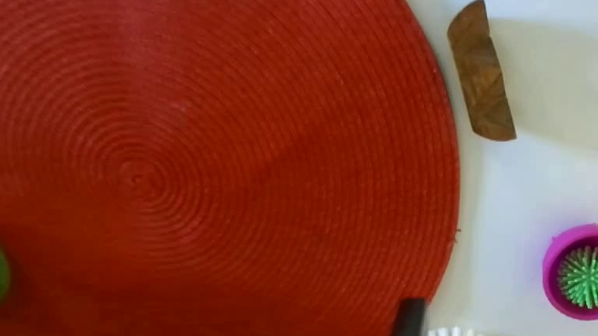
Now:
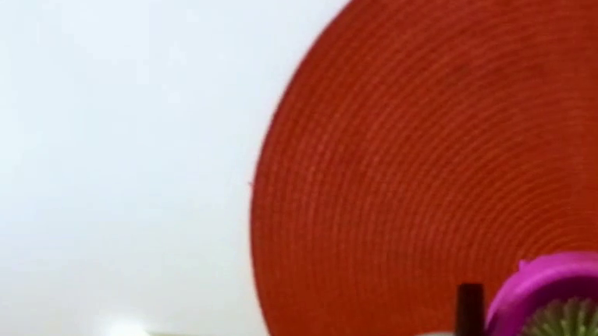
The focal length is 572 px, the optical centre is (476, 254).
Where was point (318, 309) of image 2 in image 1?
out of view
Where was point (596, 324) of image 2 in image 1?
out of view
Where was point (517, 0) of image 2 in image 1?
out of view
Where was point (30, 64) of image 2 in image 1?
out of view
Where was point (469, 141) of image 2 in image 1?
[24, 16]
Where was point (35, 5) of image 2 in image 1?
out of view
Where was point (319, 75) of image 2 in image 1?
out of view
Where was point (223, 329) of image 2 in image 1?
out of view
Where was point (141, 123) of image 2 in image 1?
out of view
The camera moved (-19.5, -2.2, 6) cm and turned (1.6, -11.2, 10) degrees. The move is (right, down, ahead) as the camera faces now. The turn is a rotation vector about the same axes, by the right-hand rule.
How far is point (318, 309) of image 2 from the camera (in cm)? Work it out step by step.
Match in image 1: out of view, so can't triangulate
Estimated depth ≈ 33.9 cm
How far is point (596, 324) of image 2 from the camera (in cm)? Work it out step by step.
Match in image 1: out of view, so can't triangulate
Estimated depth ≈ 17.1 cm
